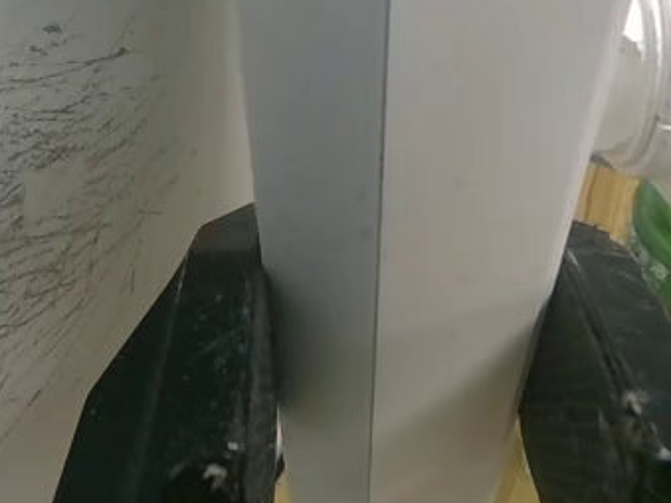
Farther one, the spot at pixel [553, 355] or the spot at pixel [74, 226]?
spot at pixel [74, 226]
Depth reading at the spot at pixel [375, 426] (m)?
0.085
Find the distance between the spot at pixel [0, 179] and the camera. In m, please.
0.087
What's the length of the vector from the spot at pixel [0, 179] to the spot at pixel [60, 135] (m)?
0.009
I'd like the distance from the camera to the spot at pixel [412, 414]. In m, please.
0.084
